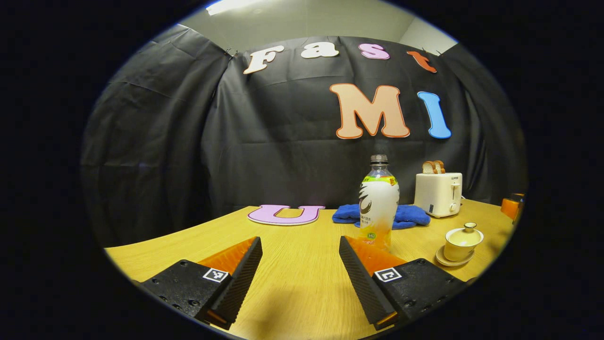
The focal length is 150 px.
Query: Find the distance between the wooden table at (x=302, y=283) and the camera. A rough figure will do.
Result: ~177 millimetres
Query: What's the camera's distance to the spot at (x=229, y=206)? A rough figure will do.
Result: ~710 millimetres
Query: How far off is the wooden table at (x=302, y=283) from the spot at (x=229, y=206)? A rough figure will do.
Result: ~663 millimetres
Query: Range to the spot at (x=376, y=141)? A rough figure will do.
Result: ~616 millimetres
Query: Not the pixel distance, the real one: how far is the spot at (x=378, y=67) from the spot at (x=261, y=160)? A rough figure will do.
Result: ~878 millimetres
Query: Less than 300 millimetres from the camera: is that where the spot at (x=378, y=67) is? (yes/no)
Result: No
